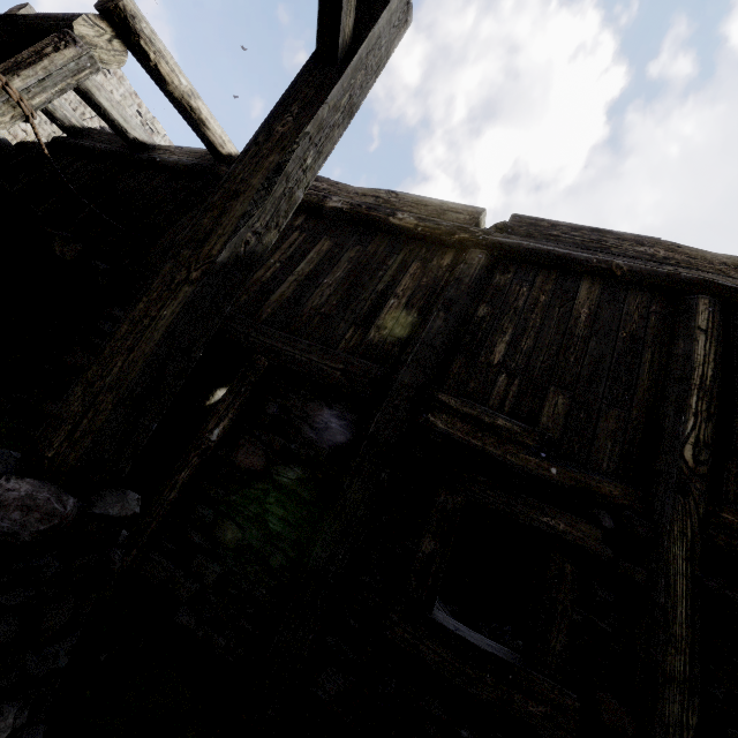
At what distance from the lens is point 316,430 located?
12.2ft

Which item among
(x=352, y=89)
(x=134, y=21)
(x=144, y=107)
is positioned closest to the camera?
(x=352, y=89)

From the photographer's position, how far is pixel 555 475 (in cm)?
322

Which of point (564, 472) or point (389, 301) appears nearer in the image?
point (564, 472)

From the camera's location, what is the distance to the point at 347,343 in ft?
14.0

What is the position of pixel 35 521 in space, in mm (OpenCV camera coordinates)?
(-1252, 573, 1384)

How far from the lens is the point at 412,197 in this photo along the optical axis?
541 centimetres

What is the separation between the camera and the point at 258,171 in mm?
2002

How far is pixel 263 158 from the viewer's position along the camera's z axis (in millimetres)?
2033

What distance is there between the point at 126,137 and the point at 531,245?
24.8ft

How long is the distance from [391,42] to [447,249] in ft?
8.46

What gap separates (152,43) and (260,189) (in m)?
4.78

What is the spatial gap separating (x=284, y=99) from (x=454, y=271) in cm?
283

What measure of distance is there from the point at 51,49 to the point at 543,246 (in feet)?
19.6

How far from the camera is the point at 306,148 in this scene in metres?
2.13

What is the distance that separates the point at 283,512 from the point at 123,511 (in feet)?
5.94

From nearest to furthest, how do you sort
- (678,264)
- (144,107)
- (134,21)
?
1. (678,264)
2. (134,21)
3. (144,107)

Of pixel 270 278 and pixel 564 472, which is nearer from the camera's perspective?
pixel 564 472

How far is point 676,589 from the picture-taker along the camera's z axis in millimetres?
2633

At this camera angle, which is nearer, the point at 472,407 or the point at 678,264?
the point at 472,407

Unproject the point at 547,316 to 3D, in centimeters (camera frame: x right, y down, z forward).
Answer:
(196, -58, 406)

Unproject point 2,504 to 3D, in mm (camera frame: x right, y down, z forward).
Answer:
(-1376, 509, 1387)

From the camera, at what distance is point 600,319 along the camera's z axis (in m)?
3.94
